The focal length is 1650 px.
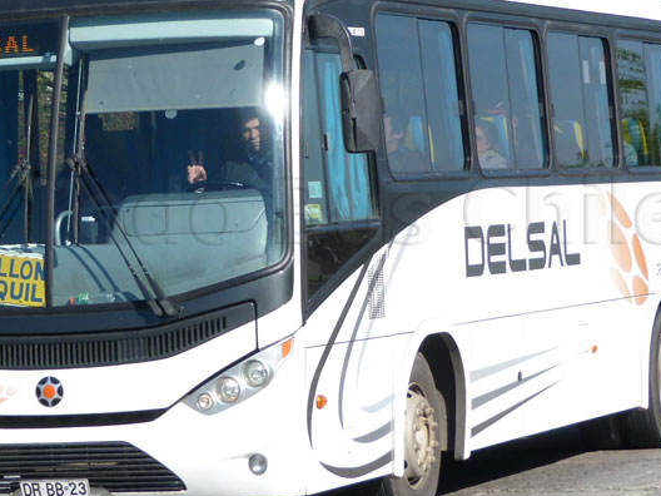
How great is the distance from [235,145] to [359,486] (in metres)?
2.31

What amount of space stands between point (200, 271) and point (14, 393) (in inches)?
46.1

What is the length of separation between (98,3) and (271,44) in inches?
38.9

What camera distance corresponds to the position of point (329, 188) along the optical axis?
29.6 ft

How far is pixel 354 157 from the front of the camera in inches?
369

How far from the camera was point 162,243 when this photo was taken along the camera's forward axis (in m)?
8.53

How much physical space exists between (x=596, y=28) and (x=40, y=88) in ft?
18.5

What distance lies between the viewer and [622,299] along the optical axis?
42.5ft

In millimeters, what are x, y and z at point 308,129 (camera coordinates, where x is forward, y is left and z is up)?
(8853, 118, 635)

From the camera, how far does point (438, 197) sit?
10.3 metres

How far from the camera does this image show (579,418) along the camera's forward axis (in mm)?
12248

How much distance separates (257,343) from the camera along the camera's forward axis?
8.42m

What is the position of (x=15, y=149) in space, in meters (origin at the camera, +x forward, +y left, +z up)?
(8.89, 1.70, 0.53)

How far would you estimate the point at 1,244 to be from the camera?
8.74 metres

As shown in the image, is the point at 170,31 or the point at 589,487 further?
the point at 589,487

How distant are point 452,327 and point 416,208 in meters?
0.84

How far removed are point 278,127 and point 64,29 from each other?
52.1 inches

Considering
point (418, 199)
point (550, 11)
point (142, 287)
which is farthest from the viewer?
point (550, 11)

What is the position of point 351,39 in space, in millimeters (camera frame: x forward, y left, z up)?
(9491, -119, 1200)

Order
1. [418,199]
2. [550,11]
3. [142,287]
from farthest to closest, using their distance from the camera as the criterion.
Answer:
[550,11] > [418,199] > [142,287]

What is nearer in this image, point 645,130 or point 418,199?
point 418,199

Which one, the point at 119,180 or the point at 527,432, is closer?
the point at 119,180

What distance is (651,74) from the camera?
14.0 m
